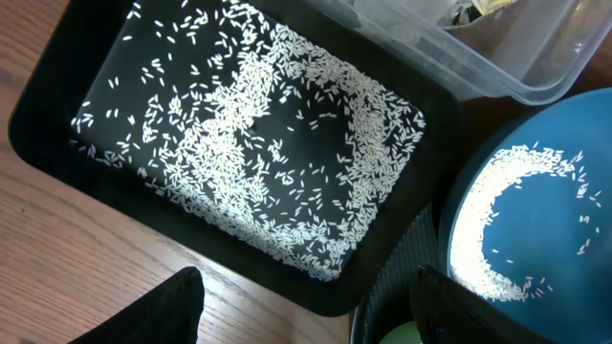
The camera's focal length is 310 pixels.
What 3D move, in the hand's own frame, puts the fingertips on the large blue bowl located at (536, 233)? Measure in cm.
19.8 cm to the right, 9.2 cm down, 14.6 cm forward.
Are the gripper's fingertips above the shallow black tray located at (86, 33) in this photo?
No.
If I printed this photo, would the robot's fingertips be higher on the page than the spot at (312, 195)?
No.
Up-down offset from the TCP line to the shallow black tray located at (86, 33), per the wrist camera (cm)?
6.5 cm up.
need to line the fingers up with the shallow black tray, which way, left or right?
Left.
